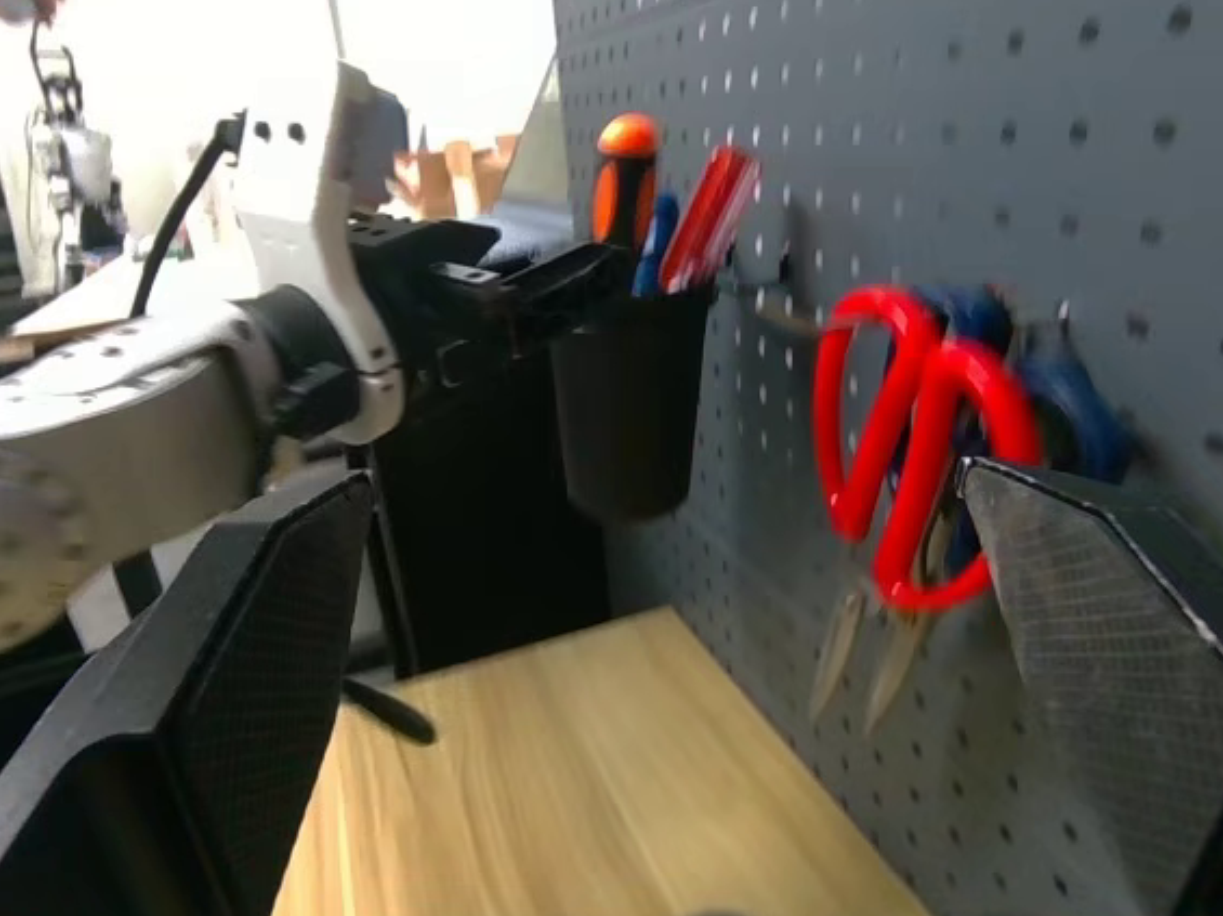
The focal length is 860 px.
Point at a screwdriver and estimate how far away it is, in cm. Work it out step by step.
Pixel: (628, 146)
Opposite edges: (596, 181), (655, 184)
Apparent span = √((655 − 596)² + (184 − 181)²) = 59 px
Real span ≈ 2.6 cm
Distance = focal length × real span ÷ apparent span = 860 × 2.6 ÷ 59 = 37.9 cm
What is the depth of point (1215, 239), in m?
0.195
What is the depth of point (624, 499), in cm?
40.4
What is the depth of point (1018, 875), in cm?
30.5
